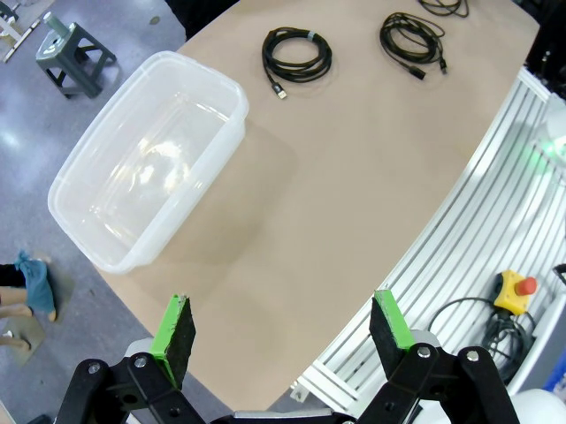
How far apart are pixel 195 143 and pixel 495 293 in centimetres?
69.6

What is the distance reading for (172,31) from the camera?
67.16 inches

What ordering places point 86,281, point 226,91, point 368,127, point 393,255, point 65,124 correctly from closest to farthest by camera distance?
1. point 226,91
2. point 393,255
3. point 368,127
4. point 86,281
5. point 65,124

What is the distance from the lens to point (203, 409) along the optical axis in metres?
1.265

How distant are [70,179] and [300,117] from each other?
413 millimetres

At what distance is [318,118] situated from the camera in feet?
1.777

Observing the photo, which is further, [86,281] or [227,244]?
[86,281]

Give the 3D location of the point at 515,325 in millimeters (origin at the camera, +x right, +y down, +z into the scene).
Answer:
(518, 239, 546)

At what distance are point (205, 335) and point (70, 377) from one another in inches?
58.80

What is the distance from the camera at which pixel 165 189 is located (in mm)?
529

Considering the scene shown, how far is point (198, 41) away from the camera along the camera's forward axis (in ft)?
1.967

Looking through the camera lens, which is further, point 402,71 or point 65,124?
point 65,124

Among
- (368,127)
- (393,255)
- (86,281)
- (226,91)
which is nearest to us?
(226,91)

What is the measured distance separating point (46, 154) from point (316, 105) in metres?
1.876

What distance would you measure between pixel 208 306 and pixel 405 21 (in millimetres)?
697

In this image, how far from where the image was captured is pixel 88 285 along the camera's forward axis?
142.0cm

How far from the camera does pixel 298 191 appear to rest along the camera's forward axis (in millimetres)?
519

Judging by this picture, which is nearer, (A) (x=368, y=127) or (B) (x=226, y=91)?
(B) (x=226, y=91)

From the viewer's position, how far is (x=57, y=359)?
1347 millimetres

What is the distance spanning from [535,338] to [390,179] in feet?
1.752

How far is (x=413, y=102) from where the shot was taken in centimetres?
53.7

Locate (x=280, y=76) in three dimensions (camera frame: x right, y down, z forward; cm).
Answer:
(-0.1, -26.3, 55.8)

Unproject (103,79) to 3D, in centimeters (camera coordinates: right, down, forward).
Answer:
(-112.4, -86.9, 167.7)
